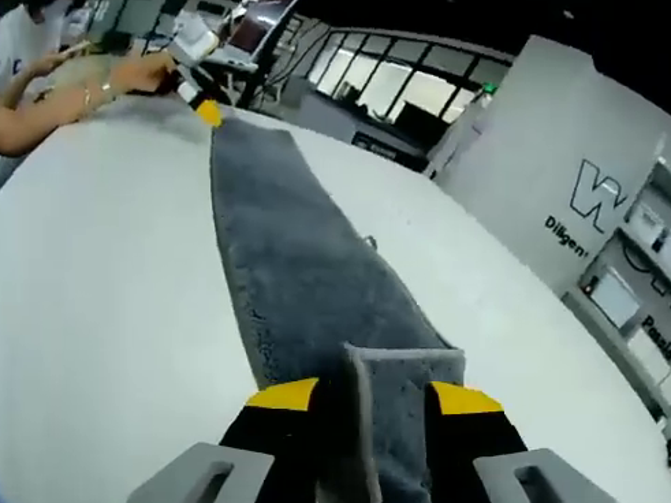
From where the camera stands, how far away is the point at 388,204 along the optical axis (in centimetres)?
55.7

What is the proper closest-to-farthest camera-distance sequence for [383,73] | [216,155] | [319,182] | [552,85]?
[216,155] → [319,182] → [552,85] → [383,73]

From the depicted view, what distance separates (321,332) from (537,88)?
301.2 cm

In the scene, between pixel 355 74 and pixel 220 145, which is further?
pixel 355 74

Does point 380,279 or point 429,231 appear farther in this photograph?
point 429,231

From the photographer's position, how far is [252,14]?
23.97 inches

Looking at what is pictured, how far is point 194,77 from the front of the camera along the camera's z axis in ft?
1.24

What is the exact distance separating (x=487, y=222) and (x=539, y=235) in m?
0.53

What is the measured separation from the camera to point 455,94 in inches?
131.35

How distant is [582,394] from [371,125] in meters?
2.37

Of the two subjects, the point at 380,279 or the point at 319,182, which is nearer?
the point at 380,279

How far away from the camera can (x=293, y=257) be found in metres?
0.26

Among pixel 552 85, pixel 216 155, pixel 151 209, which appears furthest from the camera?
pixel 552 85

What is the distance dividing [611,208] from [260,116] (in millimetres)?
2562

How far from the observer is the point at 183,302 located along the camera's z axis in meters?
0.18

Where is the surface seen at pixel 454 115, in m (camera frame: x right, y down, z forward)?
(1.567, -1.857, 3.372)

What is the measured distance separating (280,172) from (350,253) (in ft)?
0.60

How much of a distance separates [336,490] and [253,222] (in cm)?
23.7

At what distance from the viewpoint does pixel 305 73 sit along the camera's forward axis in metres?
5.52

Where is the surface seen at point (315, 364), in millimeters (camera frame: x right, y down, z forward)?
(-14, 73, 179)

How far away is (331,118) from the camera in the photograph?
247.0cm

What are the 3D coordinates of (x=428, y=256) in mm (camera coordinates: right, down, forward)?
(144, 8, 434)

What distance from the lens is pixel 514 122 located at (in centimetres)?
214.0
